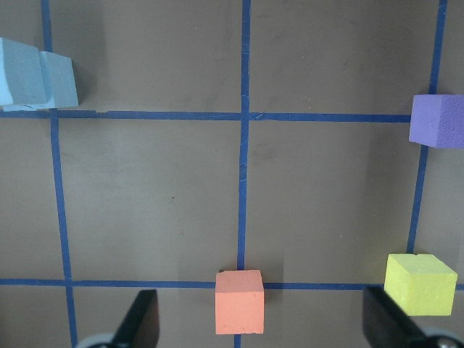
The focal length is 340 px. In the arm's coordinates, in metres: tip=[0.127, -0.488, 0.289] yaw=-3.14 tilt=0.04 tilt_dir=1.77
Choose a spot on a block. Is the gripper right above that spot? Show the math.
Block: pixel (239, 288)
Going straight down, the gripper lands at: (242, 186)
Offset right in the picture ≈ -0.007 m
Offset up in the picture ≈ -0.120 m
Picture right, in the arm's axes = (cos(yaw), sin(yaw)) = (cos(-3.14), sin(-3.14)) = (-1.000, -0.002)
Picture up, in the arm's axes = (-sin(yaw), cos(yaw)) = (0.002, -1.000)
Move = offset right * picture right + offset up * picture up = -0.007 * (-1.000, -0.002) + (-0.120) * (0.002, -1.000) = (0.007, 0.120) m
New position = tip + move = (0.127, -0.488) + (0.007, 0.120) = (0.134, -0.368) m
Length of the move = sqrt(0.007^2 + 0.120^2) = 0.120 m
Lined up (within 0.02 m)? 0.120 >= 0.02, so no
